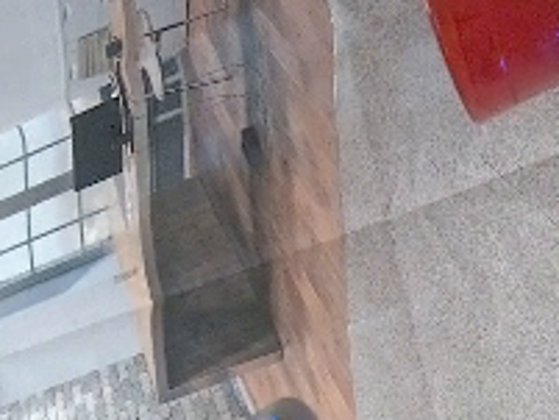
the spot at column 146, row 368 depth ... 598 mm
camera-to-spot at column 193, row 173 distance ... 633 mm
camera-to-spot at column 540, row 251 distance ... 444 mm
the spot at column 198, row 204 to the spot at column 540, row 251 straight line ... 314 mm
